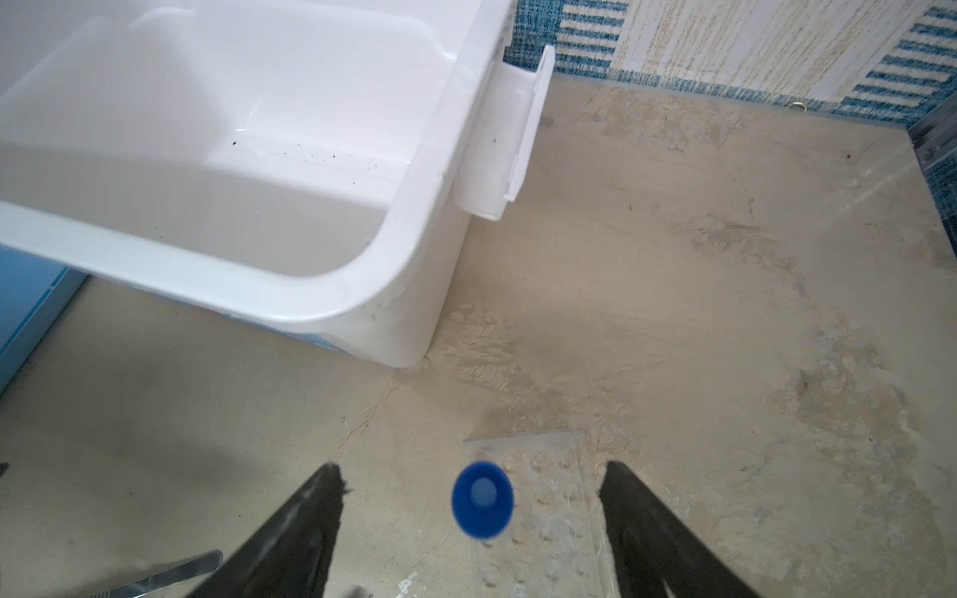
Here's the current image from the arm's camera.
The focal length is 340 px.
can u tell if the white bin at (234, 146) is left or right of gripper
Pretty sure it's left.
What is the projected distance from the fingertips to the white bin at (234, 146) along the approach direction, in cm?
Something like 31.7 cm.
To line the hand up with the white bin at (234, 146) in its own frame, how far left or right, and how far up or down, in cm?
Go 24.3 cm to the left and 5.9 cm up.
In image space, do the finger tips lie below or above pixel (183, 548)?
The finger tips appear above pixel (183, 548) in the frame.
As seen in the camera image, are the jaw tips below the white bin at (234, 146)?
Yes.
